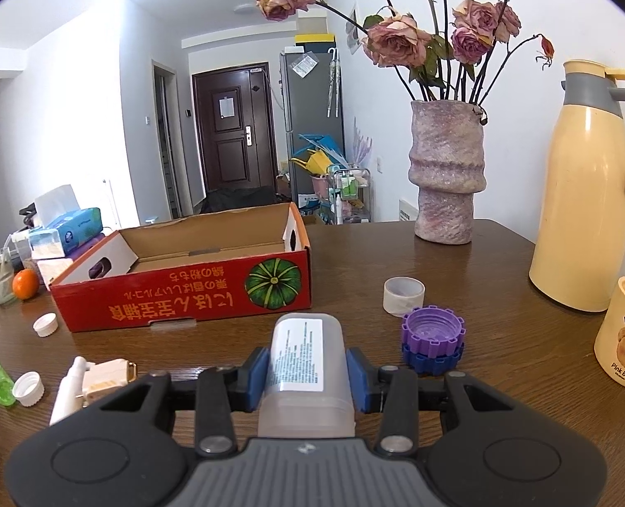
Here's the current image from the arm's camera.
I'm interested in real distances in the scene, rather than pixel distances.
- spatial distance point [312, 263] to point [298, 120]: 2.70 m
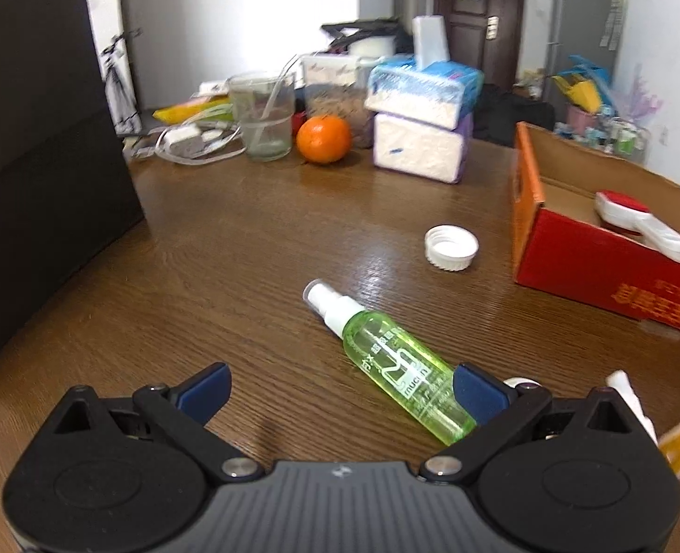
- spatial distance point [117, 271] to point [136, 220]: 0.08 m
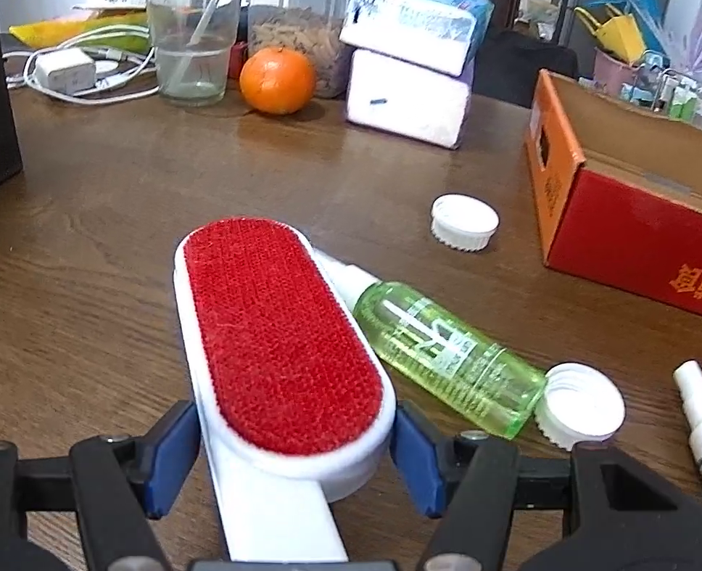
- spatial distance point [391, 59] to point [249, 307]: 0.32 m
